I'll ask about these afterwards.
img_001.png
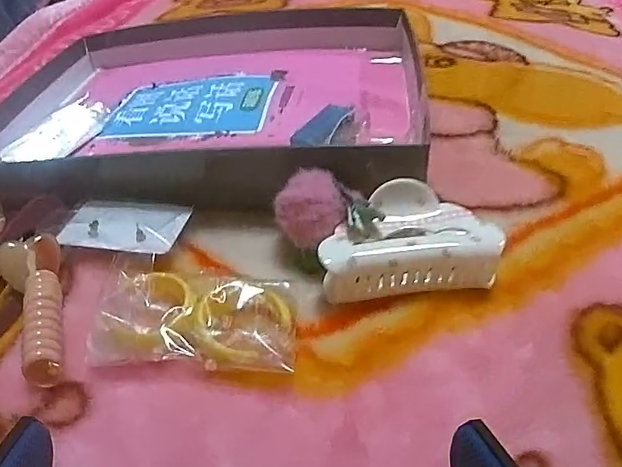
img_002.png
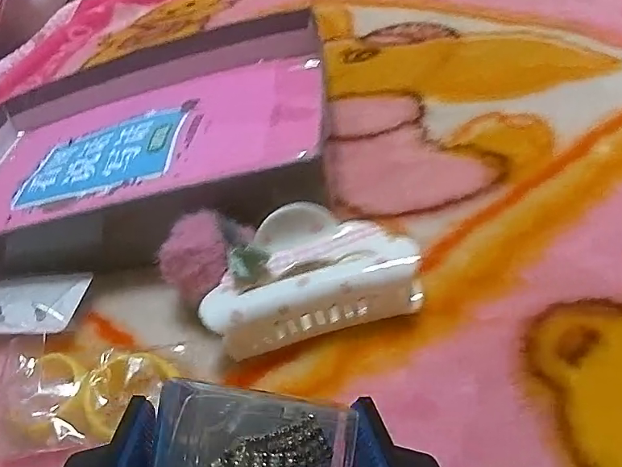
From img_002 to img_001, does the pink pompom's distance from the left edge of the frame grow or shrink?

grow

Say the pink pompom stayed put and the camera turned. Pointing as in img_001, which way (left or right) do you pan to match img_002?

right

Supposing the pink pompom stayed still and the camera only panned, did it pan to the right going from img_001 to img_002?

yes

